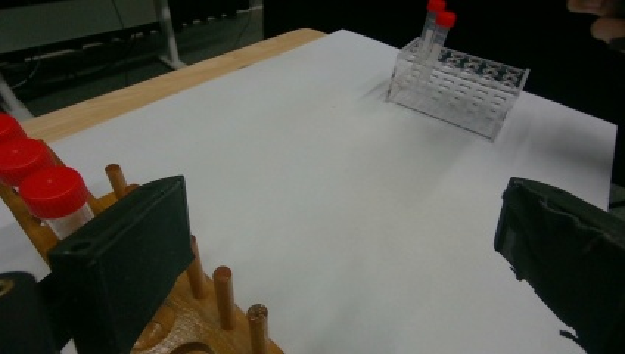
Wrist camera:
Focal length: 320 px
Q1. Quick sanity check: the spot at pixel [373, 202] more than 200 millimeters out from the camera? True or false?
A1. True.

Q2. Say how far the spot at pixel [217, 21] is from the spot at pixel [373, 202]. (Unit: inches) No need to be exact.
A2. 97

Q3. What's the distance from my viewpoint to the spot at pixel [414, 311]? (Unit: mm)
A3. 235

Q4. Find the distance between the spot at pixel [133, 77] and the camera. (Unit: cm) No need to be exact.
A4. 162

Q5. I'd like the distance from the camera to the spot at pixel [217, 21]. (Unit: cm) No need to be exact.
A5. 234

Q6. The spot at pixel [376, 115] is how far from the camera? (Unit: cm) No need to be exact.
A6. 43

